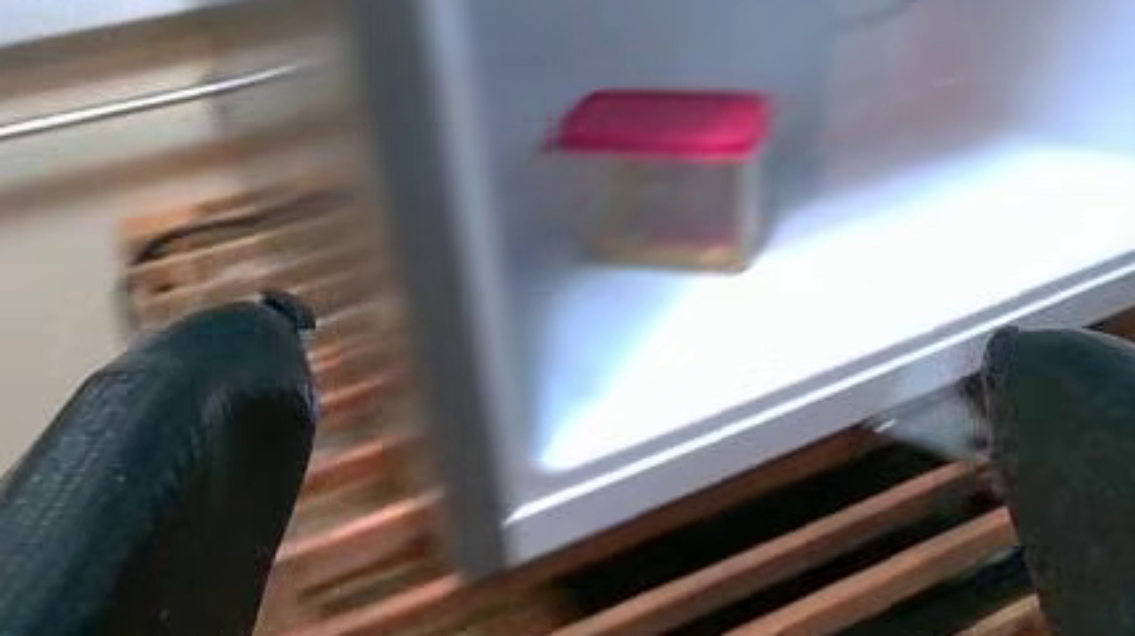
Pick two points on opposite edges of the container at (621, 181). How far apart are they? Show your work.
Real size ≈ 9.9 cm
Edges: (547, 181), (759, 181)
Apparent size = 759 - 547 = 212 px
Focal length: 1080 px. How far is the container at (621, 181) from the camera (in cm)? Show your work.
Depth = focal length × real size / apparent size = 1080 × 9.9 / 212 = 50.4 cm
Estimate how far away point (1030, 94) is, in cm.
57.9
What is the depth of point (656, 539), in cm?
43.7
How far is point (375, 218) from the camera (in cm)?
34.2
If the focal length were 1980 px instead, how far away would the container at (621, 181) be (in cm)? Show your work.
Depth = focal length × real size / apparent size = 1980 × 9.9 / 212 = 92.5 cm
